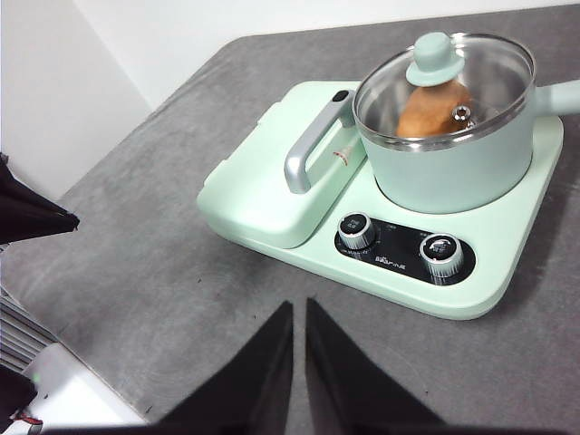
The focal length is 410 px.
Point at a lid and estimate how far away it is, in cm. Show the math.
Location: (492, 65)
Edges: (356, 92), (526, 92)
Size in the image = 526 - 356 = 170 px
Actual size ≈ 14.9 cm
Distance from the camera = focal length · actual size / size in the image = 410 · 14.9 / 170 = 35.9 cm
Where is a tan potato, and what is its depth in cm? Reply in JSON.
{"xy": [426, 117], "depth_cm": 36.2}
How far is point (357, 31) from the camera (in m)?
0.836
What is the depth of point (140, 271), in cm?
59.3
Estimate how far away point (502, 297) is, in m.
0.371
